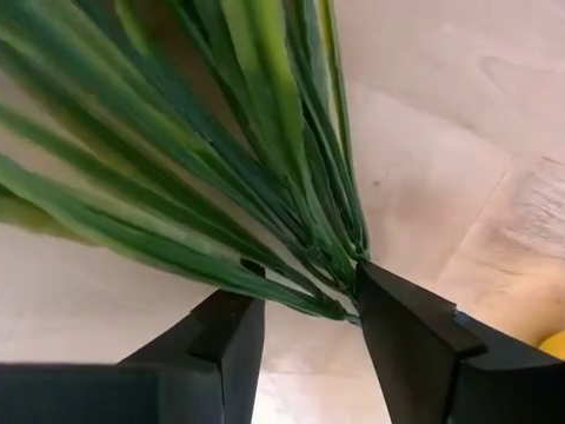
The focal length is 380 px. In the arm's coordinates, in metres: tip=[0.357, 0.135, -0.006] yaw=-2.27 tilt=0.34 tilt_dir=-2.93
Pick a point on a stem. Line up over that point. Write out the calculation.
Stem: at (337, 266)
Where the gripper would land: (306, 282)
Offset right in the picture ≈ 0.004 m
Offset up in the picture ≈ 0.012 m
Picture right, in the arm's axes = (cos(yaw), sin(yaw)) = (cos(-2.27), sin(-2.27)) = (-0.644, -0.765)
Picture up, in the arm's axes = (-sin(yaw), cos(yaw)) = (0.765, -0.644)
Move = offset right × picture right + offset up × picture up = 0.004 × (-0.644, -0.765) + 0.012 × (0.765, -0.644) = (0.007, -0.011) m
Target = tip + move = (0.357, 0.135) + (0.007, -0.011) = (0.364, 0.124) m
Distance to move = √(0.007² + (-0.011)²) = 0.013 m
Lined up before the move (within 0.02 m)? 0.013 < 0.02, so yes
